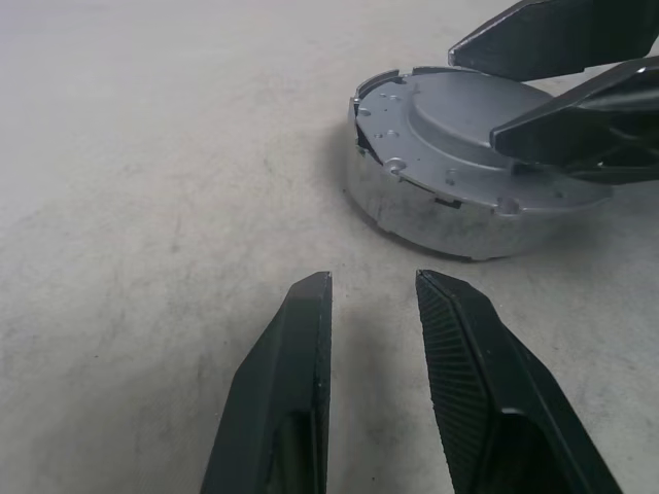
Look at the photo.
### Could you estimate how far the motor housing at (431, 220) is from the camera? Tell me briefly.
The motor housing at (431, 220) sits about 12.1 centimetres away.

### Could you estimate how far pixel (214, 100) is from the camera? Tell me briefly.
Pixel (214, 100) sits about 19.7 centimetres away.

### Could you estimate how far pixel (163, 479) is from the camera? Tell me briefly.
Pixel (163, 479) sits about 8.8 centimetres away.

### Could you estimate how far pixel (639, 409) is from the camera? Tell me briefly.
Pixel (639, 409) sits about 10.7 centimetres away.

### Could you estimate how far pixel (20, 286) is from the camera? Tell me briefly.
Pixel (20, 286) sits about 11.9 centimetres away.

